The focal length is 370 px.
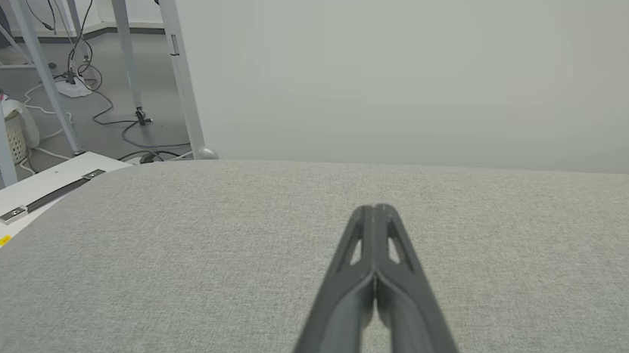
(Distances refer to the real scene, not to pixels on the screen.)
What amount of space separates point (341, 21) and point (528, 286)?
45.3 cm

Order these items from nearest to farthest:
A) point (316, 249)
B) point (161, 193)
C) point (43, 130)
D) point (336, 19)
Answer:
point (316, 249) → point (161, 193) → point (336, 19) → point (43, 130)

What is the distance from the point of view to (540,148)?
59.9 cm

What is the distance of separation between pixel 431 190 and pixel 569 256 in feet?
0.456

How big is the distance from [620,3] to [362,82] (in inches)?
15.22

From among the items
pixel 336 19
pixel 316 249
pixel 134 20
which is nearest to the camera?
pixel 316 249

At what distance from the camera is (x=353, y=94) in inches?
24.04

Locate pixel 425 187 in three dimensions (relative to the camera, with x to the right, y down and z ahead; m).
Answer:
(0.116, 0.011, 0.375)

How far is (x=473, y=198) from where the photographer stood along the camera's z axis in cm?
35.3

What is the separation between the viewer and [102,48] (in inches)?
88.50

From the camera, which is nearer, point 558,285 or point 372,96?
point 558,285

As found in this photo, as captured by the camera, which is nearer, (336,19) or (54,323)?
(54,323)

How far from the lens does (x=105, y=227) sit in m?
0.343

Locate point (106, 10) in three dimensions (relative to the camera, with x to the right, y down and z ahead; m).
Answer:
(-1.233, -0.991, 2.359)

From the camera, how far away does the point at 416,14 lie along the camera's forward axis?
0.534 m

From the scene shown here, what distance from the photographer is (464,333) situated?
22.1 centimetres

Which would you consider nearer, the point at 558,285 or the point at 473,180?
the point at 558,285

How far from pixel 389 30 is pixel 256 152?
12.38 inches

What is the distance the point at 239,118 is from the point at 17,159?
2.654 ft

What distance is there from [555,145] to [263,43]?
514 millimetres

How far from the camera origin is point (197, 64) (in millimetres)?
632

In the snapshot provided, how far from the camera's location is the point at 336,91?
61.3cm

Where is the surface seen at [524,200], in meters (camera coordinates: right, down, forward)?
(0.210, 0.024, 0.346)
